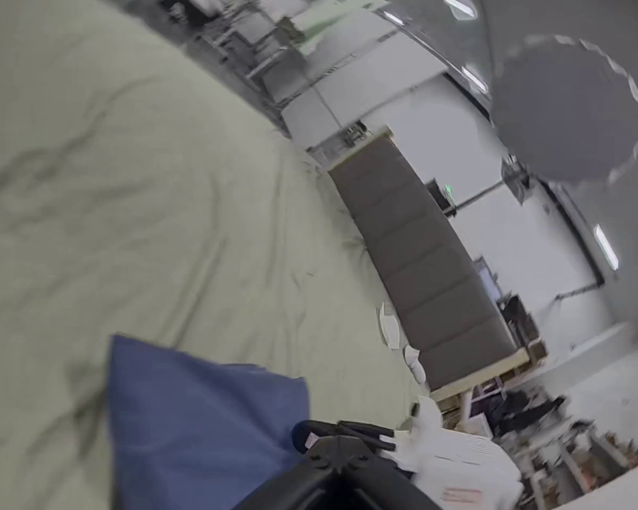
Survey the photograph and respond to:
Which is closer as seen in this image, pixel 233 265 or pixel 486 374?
pixel 233 265

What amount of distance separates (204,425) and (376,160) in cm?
133.1

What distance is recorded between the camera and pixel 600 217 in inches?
181.35

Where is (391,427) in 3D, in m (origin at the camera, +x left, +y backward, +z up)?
(-0.154, -0.567, -0.369)

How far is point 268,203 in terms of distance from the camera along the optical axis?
0.678 m

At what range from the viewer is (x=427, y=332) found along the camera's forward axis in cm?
104.7

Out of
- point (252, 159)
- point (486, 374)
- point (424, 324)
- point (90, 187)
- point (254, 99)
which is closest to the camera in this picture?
point (90, 187)

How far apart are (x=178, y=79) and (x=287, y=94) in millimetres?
3203

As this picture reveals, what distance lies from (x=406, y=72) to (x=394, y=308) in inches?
103.73

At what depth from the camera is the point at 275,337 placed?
42.6cm

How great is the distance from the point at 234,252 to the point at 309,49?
3.664 meters

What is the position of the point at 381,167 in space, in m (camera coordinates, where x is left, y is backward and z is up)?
(-0.278, -1.340, 0.402)

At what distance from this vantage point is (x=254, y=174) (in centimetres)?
70.3

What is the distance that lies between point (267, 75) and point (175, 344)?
4.465 metres

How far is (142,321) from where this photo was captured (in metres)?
0.257

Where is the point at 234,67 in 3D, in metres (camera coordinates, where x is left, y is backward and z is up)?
(1.043, -3.241, 2.322)

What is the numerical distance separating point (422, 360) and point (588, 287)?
22.451ft

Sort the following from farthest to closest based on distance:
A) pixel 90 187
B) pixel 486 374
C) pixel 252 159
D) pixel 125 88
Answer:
pixel 486 374 > pixel 252 159 > pixel 125 88 > pixel 90 187

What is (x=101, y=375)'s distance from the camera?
19.0cm

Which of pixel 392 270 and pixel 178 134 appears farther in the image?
pixel 392 270

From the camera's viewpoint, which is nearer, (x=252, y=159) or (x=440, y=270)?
(x=252, y=159)

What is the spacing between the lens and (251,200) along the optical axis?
2.011ft

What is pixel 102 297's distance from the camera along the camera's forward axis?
232 mm
